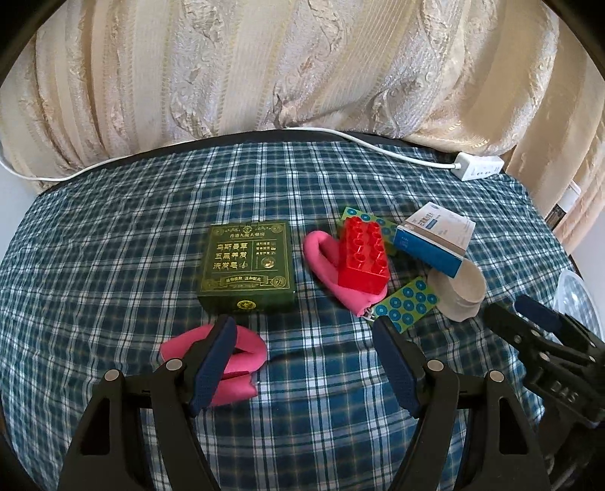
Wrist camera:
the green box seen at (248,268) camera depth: 15 centimetres
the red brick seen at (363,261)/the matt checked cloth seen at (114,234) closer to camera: The red brick
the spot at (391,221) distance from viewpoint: 24 centimetres
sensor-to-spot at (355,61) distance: 23 centimetres
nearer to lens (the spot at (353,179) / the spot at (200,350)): The spot at (200,350)
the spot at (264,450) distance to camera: 11 centimetres
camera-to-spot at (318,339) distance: 16 centimetres
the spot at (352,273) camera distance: 15 centimetres
